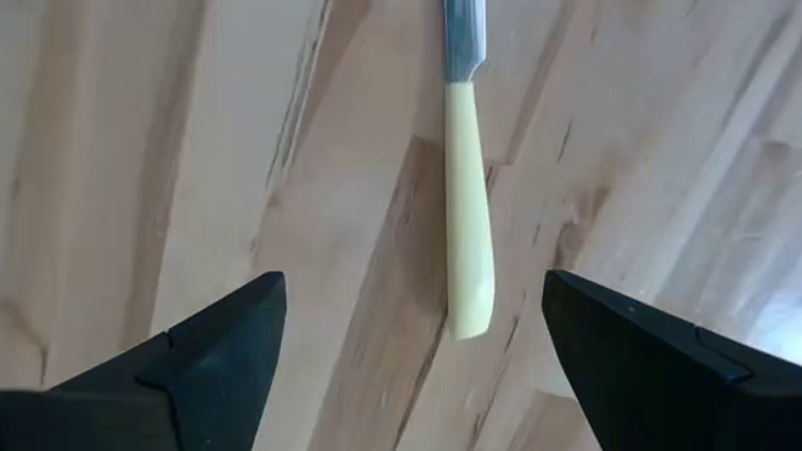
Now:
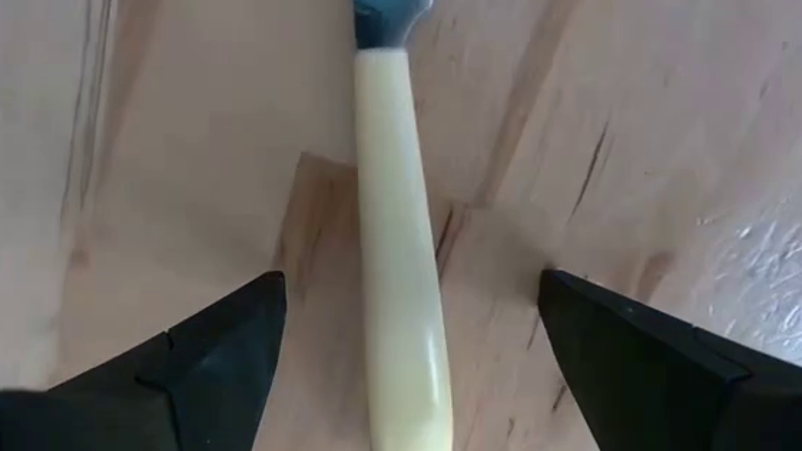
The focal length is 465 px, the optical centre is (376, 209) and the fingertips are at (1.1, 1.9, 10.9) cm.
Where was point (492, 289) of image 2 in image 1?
[515, 210]
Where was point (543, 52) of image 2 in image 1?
[540, 81]
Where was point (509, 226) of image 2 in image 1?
[522, 175]
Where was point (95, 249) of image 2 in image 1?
[285, 197]
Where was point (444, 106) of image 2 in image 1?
[489, 110]
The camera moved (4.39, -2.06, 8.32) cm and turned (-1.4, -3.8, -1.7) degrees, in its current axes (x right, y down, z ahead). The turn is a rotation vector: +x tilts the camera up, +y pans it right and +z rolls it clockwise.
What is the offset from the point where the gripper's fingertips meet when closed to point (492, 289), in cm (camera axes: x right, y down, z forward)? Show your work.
In image 1: (515, 210)
Lens distortion: small
Without the rotation = (515, 210) rotated by (1.4, 3.8, 1.7) degrees = (549, 203)
Parallax in y = 203 - 289 = -86 px
Pixels from centre = 203 - 209 = -6 px
Depth = (focal length * move down - pixels from centre * move ahead) / parallax = (465 * (-2.06) - (-6) * 8.32) / (-86) = (-957.9 - (-49.92)) / (-86) = -907.98 / (-86) = 10.6 cm
Right of the camera = (x - centre x) * depth / focal length = (492 - 376) * 10.6 / 465 = 2.6 cm
Down from the camera = (y - centre y) * depth / focal length = (289 - 209) * 10.6 / 465 = 1.8 cm
From the fingertips = (right, down, depth) - fingertips = (2.6, 1.8, 10.6) - (1.1, 1.9, 10.9) = (1.5, -0.1, -0.3) cm
Between the fingers? yes
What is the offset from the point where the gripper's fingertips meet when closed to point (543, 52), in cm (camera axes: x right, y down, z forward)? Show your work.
In image 1: (540, 81)
Lens distortion: small
Without the rotation = (540, 81) rotated by (1.4, 3.8, 1.7) degrees = (581, 71)
Parallax in x = 581 - 543 = 38 px
Pixels from centre = 581 - 376 = 205 px
Depth = (focal length * move right - pixels from centre * move ahead) / parallax = (465 * 4.39 - 205 * 8.32) / 38 = (2041.35 - 1705.6) / 38 = 335.75 / 38 = 8.8 cm
Right of the camera = (x - centre x) * depth / focal length = (543 - 376) * 8.8 / 465 = 3.2 cm
Down from the camera = (y - centre y) * depth / focal length = (52 - 209) * 8.8 / 465 = -3.0 cm
From the fingertips = (right, down, depth) - fingertips = (3.2, -3.0, 8.8) - (1.1, 1.9, 10.9) = (2.1, -4.9, -2.1) cm
Between the fingers? no
